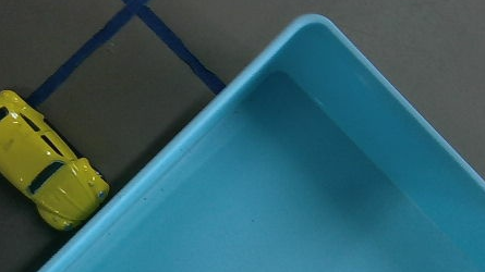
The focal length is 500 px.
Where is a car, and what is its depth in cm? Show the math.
Location: (10, 133)
Opposite edges: (12, 183), (60, 136)
Apparent span = sqrt((60 - 12)^2 + (183 - 136)^2) = 67 px
True span: about 4.2 cm
Distance from the camera = focal length * true span / apparent span = 500 * 4.2 / 67 = 31.3 cm
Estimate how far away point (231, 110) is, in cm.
34.9
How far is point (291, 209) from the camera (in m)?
0.352
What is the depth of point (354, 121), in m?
0.338
